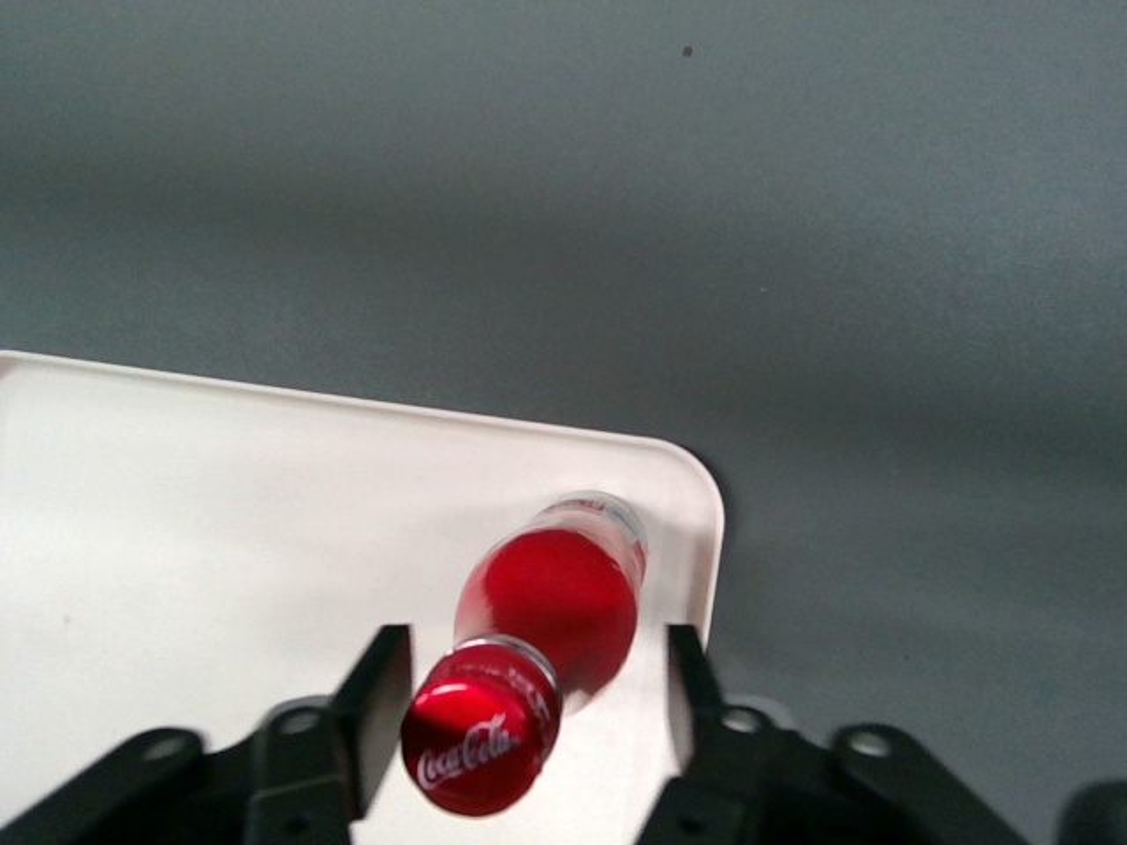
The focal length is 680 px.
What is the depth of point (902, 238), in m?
0.298
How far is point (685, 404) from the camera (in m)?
0.307
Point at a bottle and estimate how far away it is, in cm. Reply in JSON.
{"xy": [546, 617], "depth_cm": 17.1}
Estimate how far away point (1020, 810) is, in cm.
29.2
